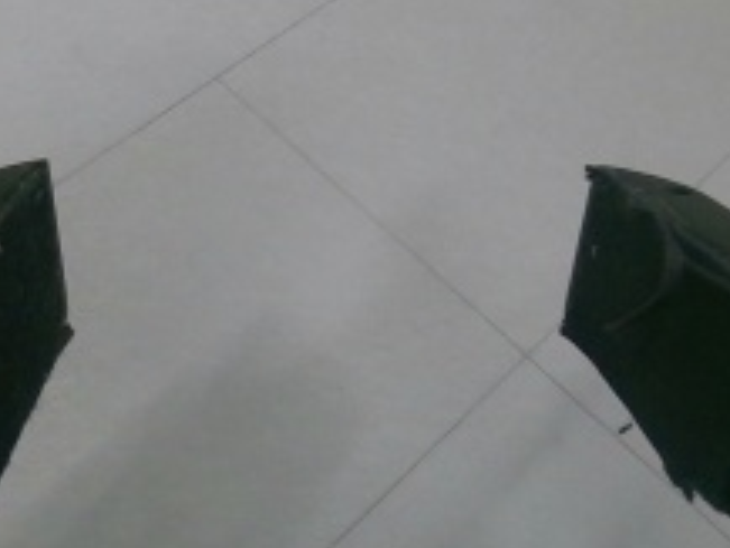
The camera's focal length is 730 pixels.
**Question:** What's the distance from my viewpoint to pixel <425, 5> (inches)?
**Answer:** 7.3

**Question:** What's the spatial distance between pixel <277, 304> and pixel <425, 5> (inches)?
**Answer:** 3.5

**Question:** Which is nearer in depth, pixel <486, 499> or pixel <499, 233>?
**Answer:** pixel <486, 499>

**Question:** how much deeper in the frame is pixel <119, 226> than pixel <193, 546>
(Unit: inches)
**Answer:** 1.1

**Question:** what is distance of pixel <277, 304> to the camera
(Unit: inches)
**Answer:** 5.7

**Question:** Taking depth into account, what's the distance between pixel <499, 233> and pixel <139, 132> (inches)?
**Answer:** 3.2

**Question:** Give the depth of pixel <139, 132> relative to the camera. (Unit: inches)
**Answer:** 6.3

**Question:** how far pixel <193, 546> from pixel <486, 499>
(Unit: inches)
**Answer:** 2.0

